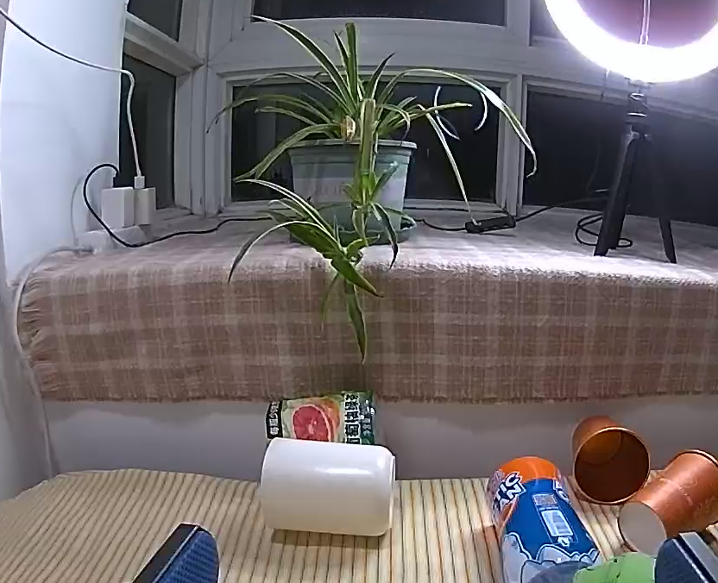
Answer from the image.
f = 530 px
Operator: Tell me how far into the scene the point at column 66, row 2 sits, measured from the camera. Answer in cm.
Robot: approximately 53.7 centimetres
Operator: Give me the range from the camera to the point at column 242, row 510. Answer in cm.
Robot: approximately 41.7 centimetres
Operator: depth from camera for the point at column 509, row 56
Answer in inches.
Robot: approximately 44.1 inches
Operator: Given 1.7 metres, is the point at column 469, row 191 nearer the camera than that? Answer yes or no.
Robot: yes
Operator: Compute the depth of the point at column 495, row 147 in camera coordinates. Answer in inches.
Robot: approximately 47.5 inches
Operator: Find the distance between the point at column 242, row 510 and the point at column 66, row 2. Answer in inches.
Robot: approximately 25.4 inches
